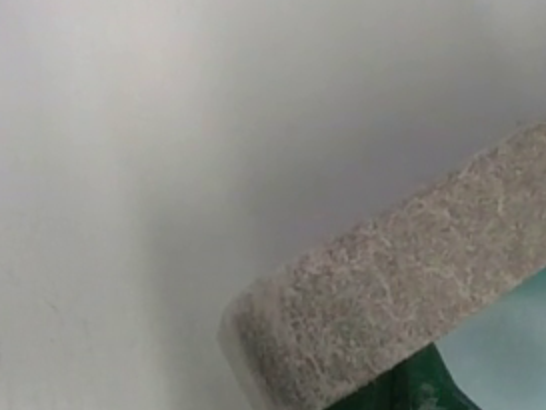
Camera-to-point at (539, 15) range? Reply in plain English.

From where the picture was taken, the point at (539, 15) is about 0.189 m away.

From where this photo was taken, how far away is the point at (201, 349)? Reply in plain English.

From where the picture was taken, the point at (201, 349) is about 0.166 m away.

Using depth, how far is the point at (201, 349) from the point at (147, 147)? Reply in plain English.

The estimated distance from the point at (147, 147) to the point at (201, 349) is 0.045 m.

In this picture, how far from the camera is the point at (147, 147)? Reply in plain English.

From the viewpoint of this photo, the point at (147, 147) is 0.175 m away.

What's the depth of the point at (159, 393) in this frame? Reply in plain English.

The depth of the point at (159, 393) is 0.164 m.

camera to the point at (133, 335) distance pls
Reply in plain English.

The point at (133, 335) sits 0.166 m from the camera.

